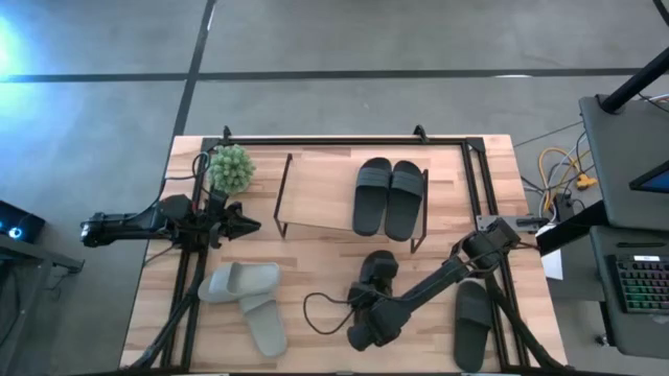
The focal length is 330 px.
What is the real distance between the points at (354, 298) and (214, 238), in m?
0.37
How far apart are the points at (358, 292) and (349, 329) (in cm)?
8.9
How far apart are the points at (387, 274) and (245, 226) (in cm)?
38.0
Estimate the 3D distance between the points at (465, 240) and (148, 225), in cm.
75.7
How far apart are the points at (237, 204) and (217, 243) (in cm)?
16.7
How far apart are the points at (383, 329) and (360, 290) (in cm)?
14.8
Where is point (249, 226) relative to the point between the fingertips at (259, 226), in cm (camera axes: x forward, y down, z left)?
-1.8, -0.2, 2.3
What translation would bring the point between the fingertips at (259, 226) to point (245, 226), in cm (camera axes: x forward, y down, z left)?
-2.1, -0.2, 3.2
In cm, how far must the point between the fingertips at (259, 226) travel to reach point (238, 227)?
5.3
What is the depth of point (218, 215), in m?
0.83
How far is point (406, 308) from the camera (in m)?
0.68
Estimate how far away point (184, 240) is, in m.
0.91
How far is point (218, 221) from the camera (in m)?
0.79
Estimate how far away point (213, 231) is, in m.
0.77
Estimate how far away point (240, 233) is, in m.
0.85
